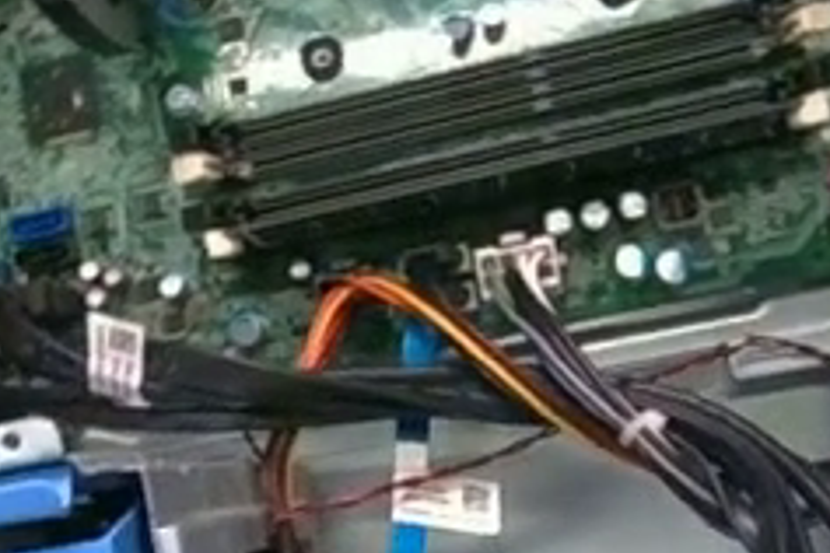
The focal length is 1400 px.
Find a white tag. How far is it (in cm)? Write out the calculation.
Location: (446, 505)
Opposite edges: (393, 507), (499, 507)
Apparent size = 499 - 393 = 106 px
Physical size ≈ 2.4 cm
Depth = focal length * physical size / apparent size = 1400 * 2.4 / 106 = 31.7 cm
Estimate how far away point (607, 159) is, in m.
0.323
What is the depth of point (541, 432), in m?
0.310
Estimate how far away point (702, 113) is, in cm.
32.8
